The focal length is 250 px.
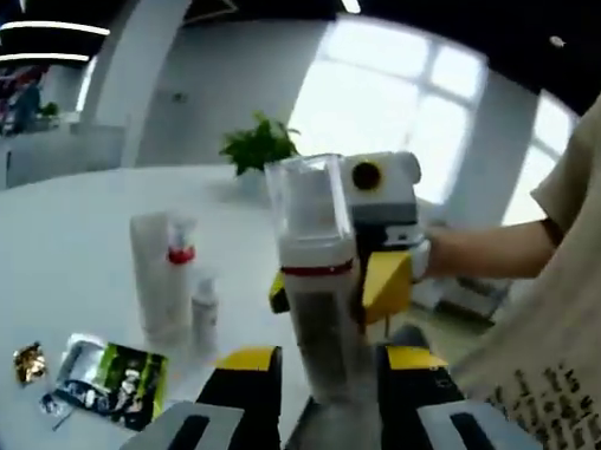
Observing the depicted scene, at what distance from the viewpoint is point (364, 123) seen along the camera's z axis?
7.016ft

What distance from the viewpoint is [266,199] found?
1.124 m

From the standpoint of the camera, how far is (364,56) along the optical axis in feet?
6.532

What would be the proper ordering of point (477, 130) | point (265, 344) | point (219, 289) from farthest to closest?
point (477, 130), point (219, 289), point (265, 344)

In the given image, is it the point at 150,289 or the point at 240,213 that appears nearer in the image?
the point at 150,289

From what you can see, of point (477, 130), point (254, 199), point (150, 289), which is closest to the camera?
point (150, 289)

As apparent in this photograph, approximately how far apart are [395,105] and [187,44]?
277.9cm

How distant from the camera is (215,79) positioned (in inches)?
96.96

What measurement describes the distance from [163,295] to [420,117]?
236.3cm

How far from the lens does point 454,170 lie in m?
1.899

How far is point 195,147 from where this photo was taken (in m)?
2.692

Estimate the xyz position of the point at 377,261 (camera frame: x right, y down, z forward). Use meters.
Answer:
(0.036, 0.017, 0.112)

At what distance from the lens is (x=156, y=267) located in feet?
0.819

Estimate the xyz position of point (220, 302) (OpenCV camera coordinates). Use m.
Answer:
(-0.141, 0.134, 0.408)

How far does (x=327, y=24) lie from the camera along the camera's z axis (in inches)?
79.42

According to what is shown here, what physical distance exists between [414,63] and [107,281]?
8.672 ft

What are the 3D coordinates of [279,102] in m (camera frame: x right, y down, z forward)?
(-0.228, -1.248, 2.333)

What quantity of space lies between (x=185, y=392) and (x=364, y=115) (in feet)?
7.775

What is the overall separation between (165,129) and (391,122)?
2683 mm

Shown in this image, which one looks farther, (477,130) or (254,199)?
(477,130)

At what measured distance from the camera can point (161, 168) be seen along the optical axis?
3.802 feet

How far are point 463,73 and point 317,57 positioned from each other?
1.445m

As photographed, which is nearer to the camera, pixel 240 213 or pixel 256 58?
pixel 240 213
